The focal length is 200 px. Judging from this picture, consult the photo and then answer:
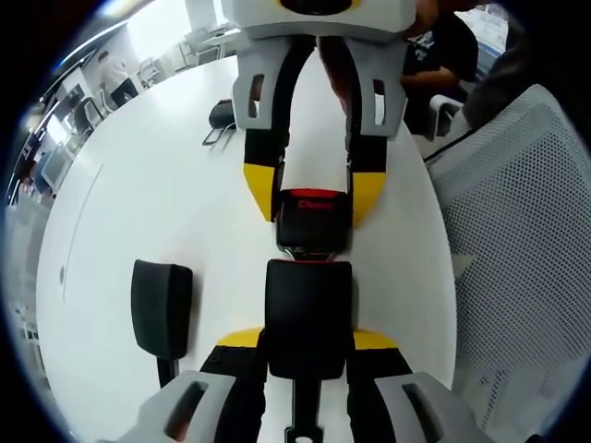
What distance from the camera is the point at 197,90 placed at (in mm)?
265

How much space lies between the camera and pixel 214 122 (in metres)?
0.19

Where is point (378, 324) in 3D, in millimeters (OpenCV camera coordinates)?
(52, 63, 120)

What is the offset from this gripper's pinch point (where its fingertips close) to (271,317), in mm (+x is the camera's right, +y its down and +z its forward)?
(-22, -13, -16)

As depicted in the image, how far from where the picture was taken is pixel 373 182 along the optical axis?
110 millimetres

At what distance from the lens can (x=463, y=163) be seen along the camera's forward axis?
0.14m

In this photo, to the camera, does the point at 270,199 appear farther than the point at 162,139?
No

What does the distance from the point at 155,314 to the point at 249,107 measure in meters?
0.15

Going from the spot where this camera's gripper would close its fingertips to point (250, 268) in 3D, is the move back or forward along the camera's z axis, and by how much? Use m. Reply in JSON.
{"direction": "forward", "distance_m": 0.022}

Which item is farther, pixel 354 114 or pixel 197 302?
pixel 197 302

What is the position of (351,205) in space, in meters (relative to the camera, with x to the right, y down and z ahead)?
(0.031, -0.019, 0.124)

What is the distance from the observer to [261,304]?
0.420 ft

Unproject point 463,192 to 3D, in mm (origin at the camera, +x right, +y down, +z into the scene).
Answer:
(161, -43, 147)

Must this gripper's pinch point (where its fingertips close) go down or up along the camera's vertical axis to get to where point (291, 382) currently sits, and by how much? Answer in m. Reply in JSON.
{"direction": "down", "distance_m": 0.043}

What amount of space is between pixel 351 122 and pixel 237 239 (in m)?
0.12

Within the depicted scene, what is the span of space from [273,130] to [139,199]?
0.623 ft

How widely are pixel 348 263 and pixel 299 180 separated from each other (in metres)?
0.09

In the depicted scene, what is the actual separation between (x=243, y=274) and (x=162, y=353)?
0.09 metres

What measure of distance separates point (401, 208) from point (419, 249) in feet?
0.13

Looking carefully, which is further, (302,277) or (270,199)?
(270,199)

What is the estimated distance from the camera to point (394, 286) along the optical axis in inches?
5.07

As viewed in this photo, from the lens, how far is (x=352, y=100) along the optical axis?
3.48 inches

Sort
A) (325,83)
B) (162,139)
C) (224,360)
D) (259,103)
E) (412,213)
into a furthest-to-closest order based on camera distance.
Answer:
(325,83)
(162,139)
(412,213)
(259,103)
(224,360)

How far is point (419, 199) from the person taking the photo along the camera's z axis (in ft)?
0.51

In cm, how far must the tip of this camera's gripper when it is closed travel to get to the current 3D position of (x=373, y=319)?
4.5

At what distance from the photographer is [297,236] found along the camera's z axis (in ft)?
0.41

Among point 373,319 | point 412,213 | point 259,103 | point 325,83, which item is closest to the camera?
point 259,103
